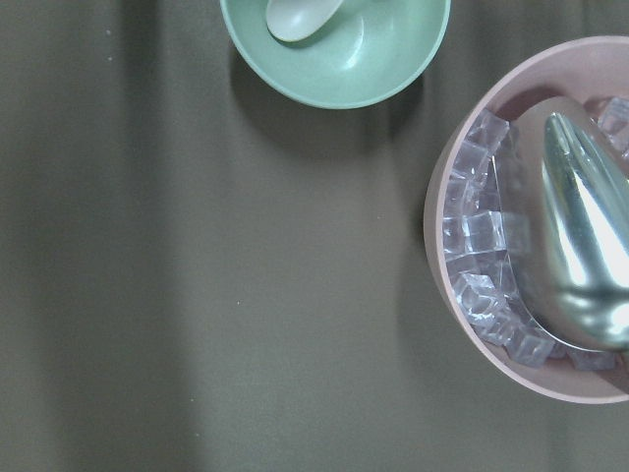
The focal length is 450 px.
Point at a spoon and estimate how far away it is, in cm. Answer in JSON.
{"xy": [562, 181], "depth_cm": 25.8}
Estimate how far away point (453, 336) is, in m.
0.339
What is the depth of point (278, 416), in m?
0.325
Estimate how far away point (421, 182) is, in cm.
32.9
